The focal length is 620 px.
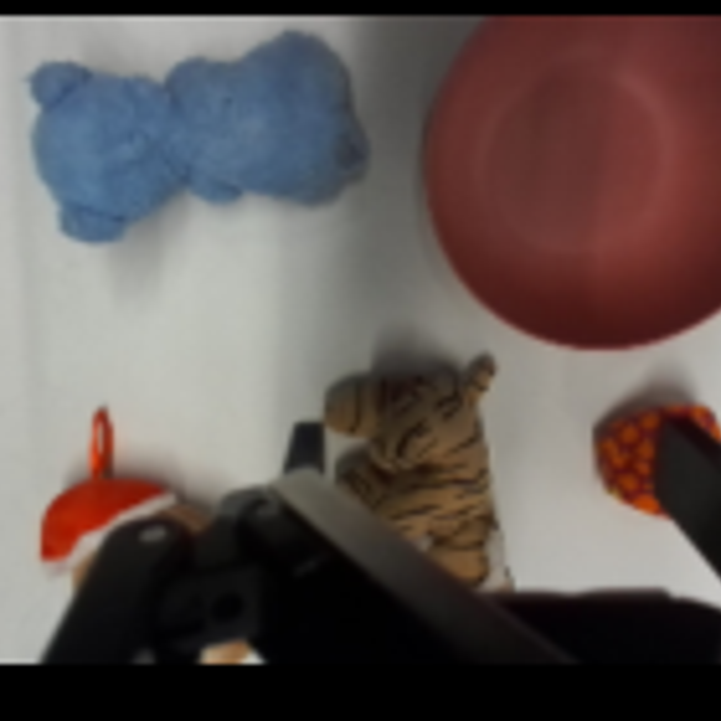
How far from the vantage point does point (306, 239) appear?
347 mm

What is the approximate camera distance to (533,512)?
15.04 inches

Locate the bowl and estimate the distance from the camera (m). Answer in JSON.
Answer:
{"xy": [620, 177], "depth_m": 0.332}

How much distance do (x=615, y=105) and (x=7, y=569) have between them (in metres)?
0.452

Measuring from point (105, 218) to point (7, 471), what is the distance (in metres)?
0.195

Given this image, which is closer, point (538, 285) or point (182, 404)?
point (538, 285)

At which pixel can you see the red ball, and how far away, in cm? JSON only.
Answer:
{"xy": [625, 455], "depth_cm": 33.6}

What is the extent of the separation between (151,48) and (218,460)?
23.3cm

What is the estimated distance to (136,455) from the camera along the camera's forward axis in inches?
14.95

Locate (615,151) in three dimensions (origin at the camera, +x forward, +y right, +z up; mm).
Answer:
(329, 136, 112)

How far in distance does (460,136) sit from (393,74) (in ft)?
0.170

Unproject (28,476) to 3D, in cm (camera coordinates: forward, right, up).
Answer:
(38.4, -20.3, -7.1)

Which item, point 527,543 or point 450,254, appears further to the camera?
point 527,543

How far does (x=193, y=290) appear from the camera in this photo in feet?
1.167

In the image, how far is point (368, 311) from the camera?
0.356 meters

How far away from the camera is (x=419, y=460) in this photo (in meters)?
0.311

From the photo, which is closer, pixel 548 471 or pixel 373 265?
pixel 373 265

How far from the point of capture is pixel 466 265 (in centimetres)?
30.0

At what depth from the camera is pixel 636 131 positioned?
0.326 metres
